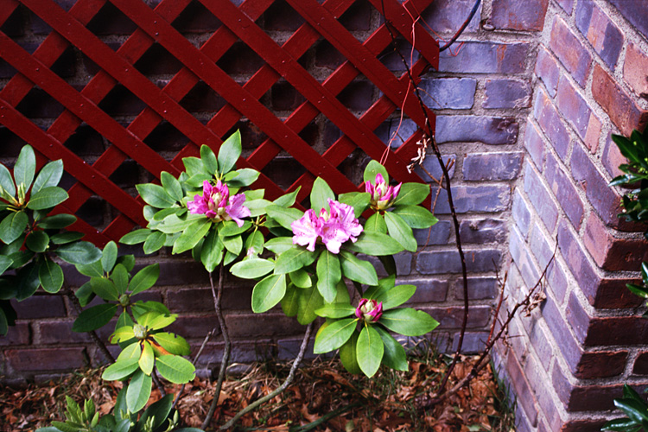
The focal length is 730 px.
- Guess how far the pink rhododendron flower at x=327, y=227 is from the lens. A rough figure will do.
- 137 cm
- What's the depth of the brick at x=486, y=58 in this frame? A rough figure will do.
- 158 cm
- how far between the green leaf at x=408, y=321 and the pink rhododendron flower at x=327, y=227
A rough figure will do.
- 25 cm
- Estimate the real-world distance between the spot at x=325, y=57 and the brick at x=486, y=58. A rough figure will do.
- 35 cm
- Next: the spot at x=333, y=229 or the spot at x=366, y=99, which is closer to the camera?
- the spot at x=333, y=229
